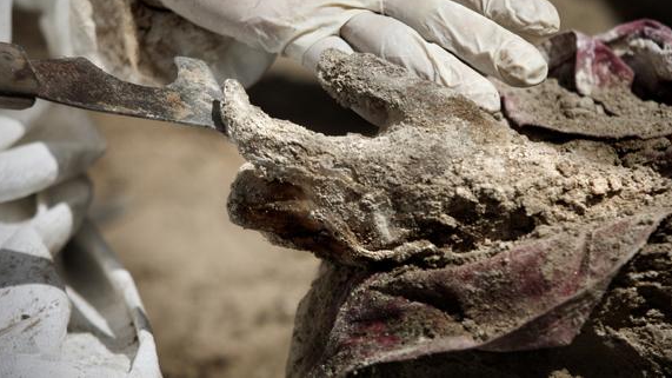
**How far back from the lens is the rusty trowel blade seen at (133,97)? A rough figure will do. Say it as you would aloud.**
Fifty-eight centimetres

